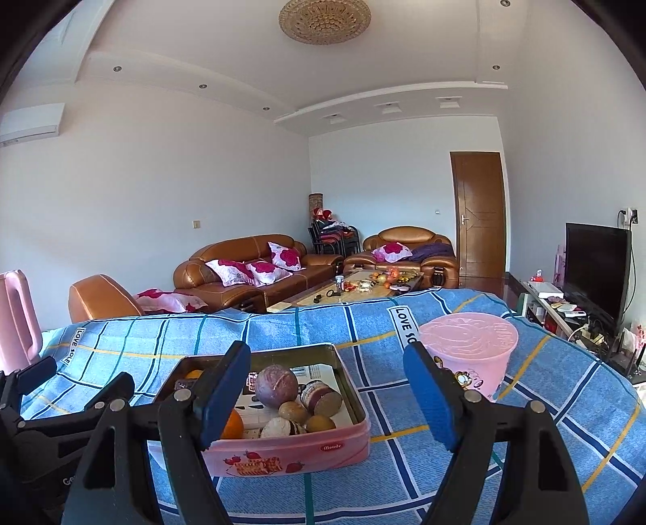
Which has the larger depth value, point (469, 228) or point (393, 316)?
point (469, 228)
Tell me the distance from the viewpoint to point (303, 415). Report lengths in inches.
8.4
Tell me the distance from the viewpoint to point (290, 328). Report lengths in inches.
13.9
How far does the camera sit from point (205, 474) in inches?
1.8
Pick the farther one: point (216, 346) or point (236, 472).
point (216, 346)
